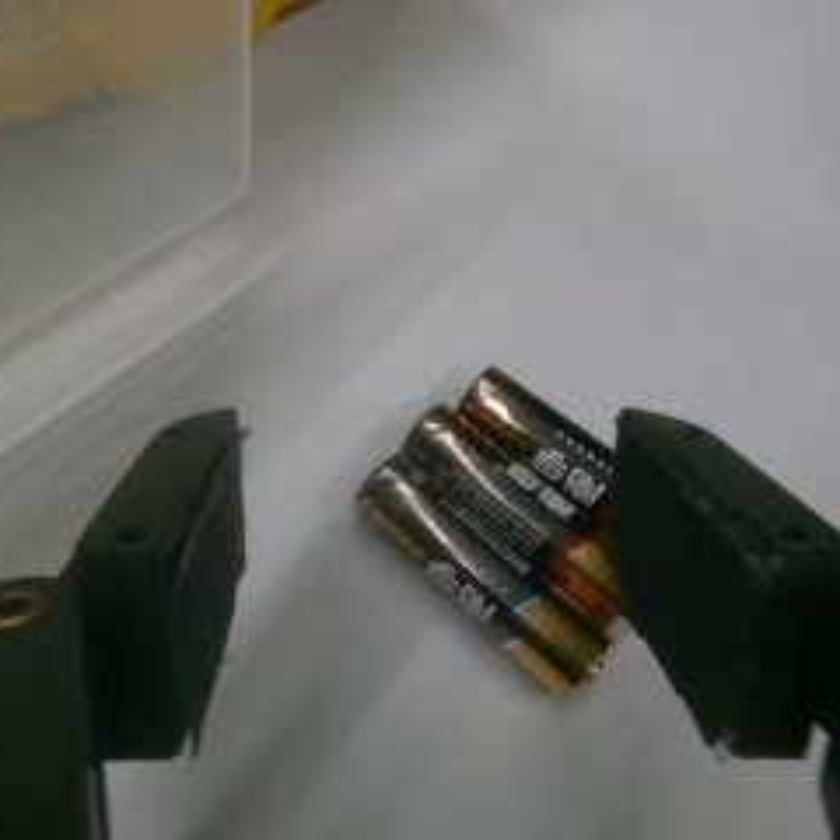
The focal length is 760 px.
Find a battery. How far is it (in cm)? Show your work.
Location: (547, 638)
Endpoints: (368, 477), (589, 677)
Size in pixels = sqrt((589 - 368)**2 + (677 - 477)**2) = 298 px
True size ~ 4.9 cm
Distance from the camera = focal length * true size / size in pixels = 760 * 4.9 / 298 = 12.5 cm
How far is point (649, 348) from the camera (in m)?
0.173
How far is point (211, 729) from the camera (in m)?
0.120
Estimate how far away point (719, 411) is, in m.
0.165
